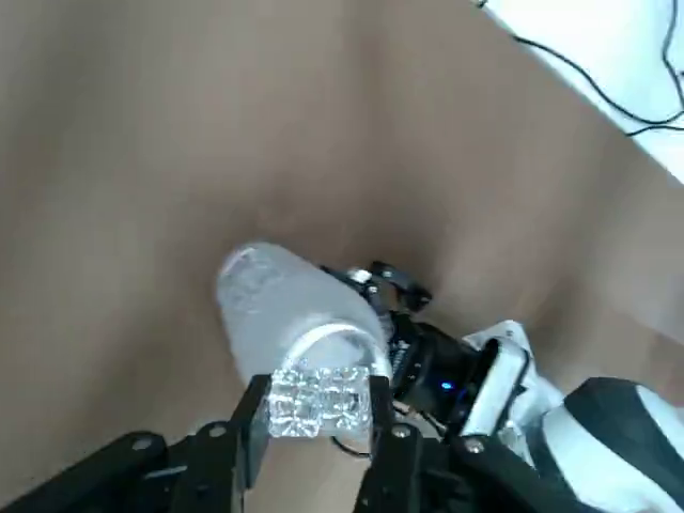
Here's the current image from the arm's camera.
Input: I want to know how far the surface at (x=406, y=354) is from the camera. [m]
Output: 0.355
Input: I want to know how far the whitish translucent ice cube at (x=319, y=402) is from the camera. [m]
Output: 0.147
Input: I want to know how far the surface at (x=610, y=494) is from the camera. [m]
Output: 0.339
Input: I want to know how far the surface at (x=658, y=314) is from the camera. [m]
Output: 0.703
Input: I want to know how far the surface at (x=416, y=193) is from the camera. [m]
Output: 0.489
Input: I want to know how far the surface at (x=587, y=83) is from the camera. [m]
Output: 0.566
